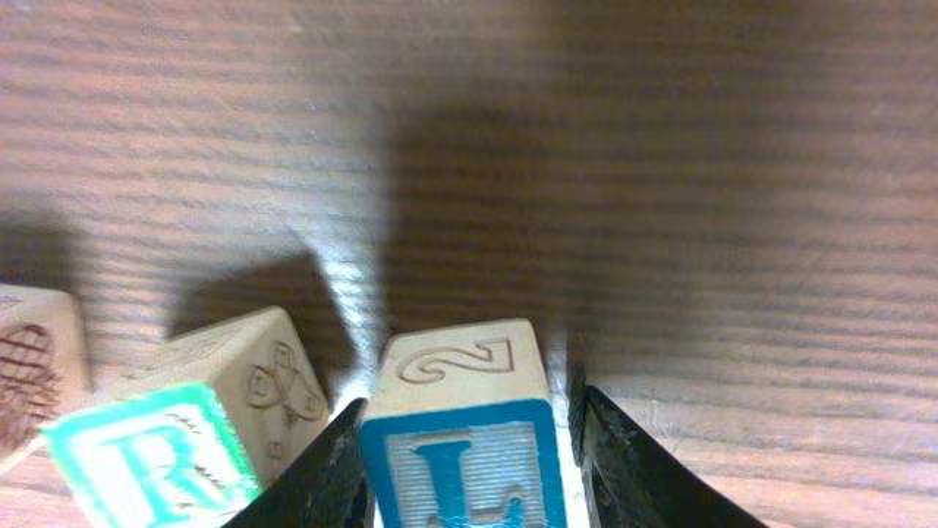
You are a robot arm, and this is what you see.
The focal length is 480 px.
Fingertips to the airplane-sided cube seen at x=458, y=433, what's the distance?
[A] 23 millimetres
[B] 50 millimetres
A
